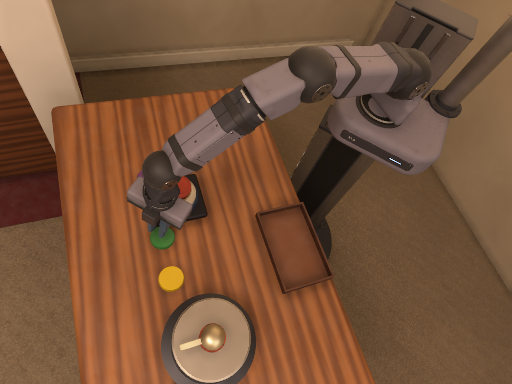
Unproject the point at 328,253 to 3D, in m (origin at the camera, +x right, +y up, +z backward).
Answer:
(0.352, -0.299, -1.730)

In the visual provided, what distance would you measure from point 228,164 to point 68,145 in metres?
0.434

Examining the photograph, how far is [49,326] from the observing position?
4.576ft

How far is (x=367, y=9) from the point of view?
7.615 ft

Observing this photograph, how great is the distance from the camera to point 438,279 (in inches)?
72.22

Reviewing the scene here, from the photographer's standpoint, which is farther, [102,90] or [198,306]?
[102,90]

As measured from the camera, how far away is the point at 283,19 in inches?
85.62

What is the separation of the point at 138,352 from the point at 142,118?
0.635 metres

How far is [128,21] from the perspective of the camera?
6.116 ft

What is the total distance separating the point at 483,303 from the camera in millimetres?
1820

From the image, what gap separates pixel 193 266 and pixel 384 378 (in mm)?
1167

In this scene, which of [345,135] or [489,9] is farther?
[489,9]

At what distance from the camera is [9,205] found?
1.579m

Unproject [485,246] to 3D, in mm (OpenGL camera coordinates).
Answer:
(1267, -301, -1967)

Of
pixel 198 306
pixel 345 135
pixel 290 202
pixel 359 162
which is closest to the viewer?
pixel 198 306

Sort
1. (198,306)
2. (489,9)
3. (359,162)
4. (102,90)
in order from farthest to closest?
(102,90) → (489,9) → (359,162) → (198,306)

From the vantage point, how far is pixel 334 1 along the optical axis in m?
2.179

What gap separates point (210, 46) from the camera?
2177 mm

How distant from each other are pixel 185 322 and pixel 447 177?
191.2 cm

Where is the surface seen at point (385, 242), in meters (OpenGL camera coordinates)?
(0.682, -0.266, -1.877)

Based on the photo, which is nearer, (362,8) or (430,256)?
(430,256)

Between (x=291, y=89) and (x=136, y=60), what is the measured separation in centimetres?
177.4

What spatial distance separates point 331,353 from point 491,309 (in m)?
1.427
